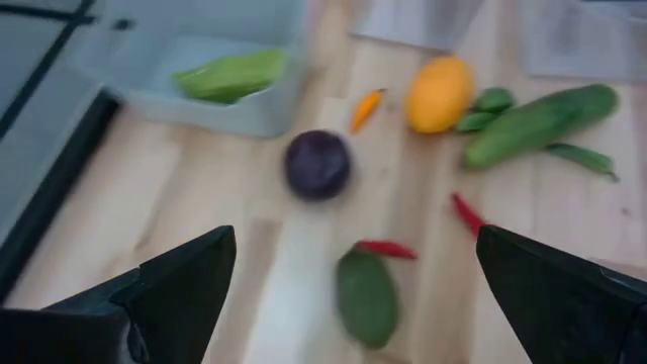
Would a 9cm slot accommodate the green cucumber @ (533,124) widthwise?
yep
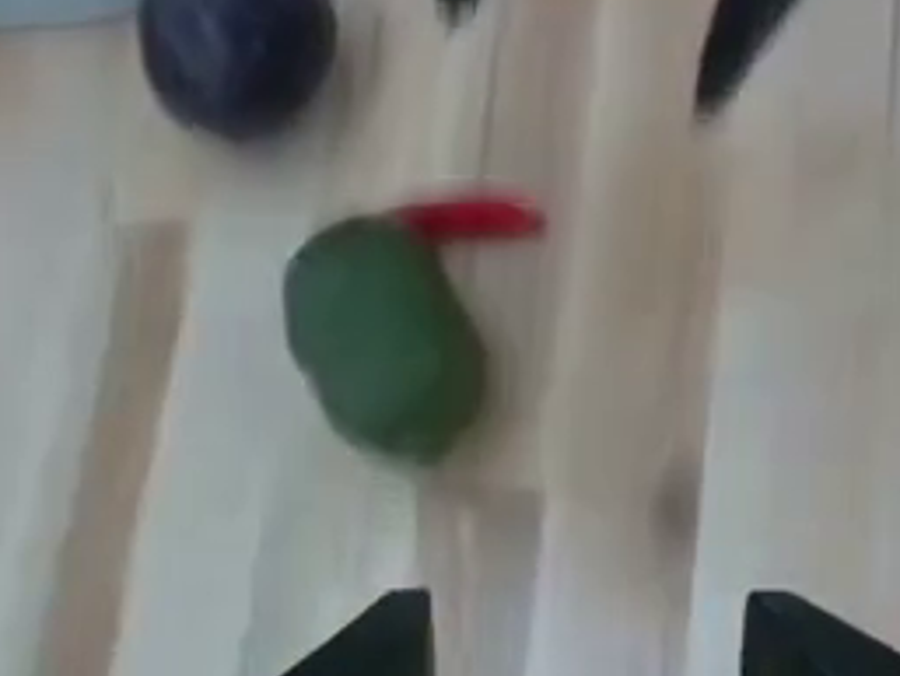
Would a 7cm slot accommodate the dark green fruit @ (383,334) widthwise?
yep
